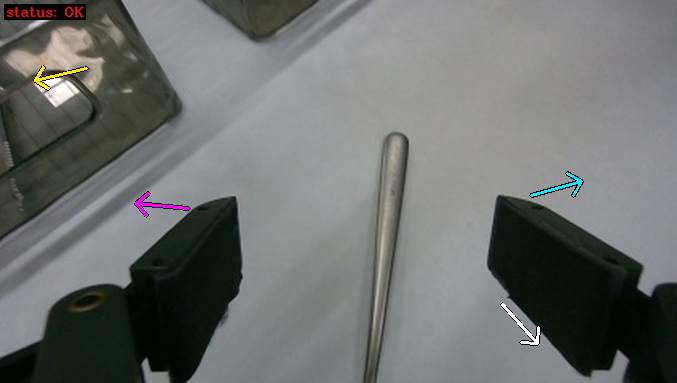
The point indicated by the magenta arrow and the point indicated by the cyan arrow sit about 0.229 metres from each other.
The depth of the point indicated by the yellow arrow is 0.125 metres.
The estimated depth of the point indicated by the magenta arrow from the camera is 0.171 metres.
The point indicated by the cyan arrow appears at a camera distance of 0.181 metres.
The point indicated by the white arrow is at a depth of 0.150 metres.
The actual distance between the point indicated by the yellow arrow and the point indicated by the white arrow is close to 0.225 metres.
